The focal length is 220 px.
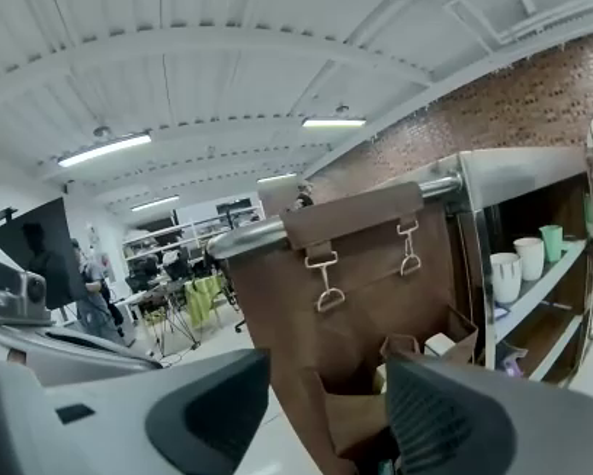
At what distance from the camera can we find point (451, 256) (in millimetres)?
255

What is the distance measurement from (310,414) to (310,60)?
3.12 metres

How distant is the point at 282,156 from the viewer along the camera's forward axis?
4.86m

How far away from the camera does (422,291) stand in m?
0.24

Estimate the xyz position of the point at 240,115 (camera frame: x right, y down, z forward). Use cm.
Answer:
(-92.9, -194.7, 328.2)

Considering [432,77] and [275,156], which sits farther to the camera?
[275,156]

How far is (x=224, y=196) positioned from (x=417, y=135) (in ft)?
14.45

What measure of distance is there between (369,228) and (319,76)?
325.3 centimetres

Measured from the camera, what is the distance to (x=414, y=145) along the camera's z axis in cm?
344.3

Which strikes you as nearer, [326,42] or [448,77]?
[326,42]

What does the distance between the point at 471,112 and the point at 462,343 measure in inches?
144.09

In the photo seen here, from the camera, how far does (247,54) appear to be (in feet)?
6.45

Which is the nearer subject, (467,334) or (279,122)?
(467,334)

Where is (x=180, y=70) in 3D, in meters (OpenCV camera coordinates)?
(-1.259, -1.745, 1.911)

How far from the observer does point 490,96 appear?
1981mm

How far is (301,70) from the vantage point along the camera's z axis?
2435 millimetres

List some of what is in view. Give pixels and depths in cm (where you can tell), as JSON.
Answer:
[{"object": "bag", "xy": [356, 269], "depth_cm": 22.1}, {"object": "pockets", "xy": [426, 349]}]

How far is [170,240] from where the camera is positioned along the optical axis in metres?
5.21
